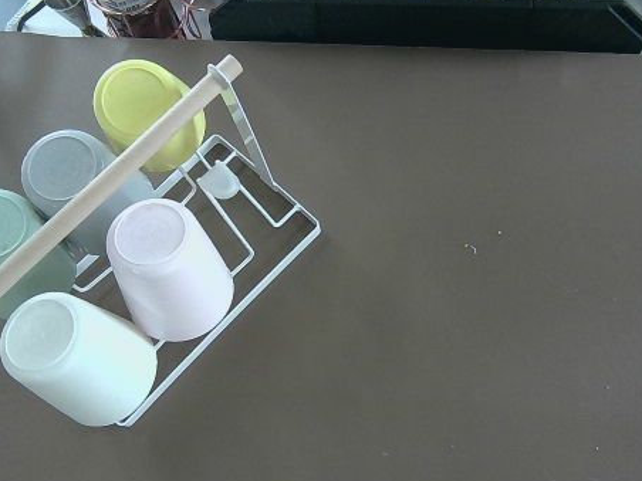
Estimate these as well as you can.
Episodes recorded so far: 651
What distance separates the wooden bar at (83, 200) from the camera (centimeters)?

Approximately 39.5 cm.

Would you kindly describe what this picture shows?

Several pastel-coloured cups sit upside down on a white wire rack with a pale wooden handle, on a plain grey-brown surface.

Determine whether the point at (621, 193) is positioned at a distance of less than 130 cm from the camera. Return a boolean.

True

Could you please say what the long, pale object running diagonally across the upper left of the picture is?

The rack's wooden handle

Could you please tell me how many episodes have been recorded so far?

651 episodes

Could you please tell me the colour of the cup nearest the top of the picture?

The cup nearest the top is yellow.

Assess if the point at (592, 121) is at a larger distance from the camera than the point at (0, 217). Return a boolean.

True

